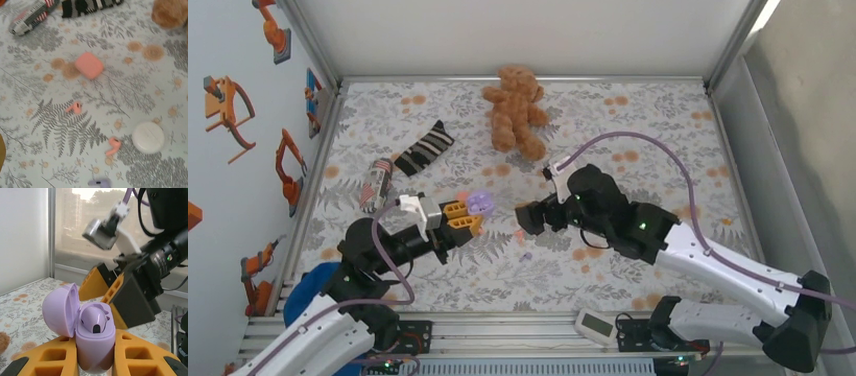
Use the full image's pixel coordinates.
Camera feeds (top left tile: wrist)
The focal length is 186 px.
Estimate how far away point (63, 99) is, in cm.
37.0
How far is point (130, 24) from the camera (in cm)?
43.1
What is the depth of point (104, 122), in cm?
33.1
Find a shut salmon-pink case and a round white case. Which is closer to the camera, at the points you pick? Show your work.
Shut salmon-pink case: pixel (89, 65), depth: about 37.3 cm
Round white case: pixel (148, 137), depth: about 28.3 cm
Comparison: 28.3 < 37.3
Closer to the camera: round white case
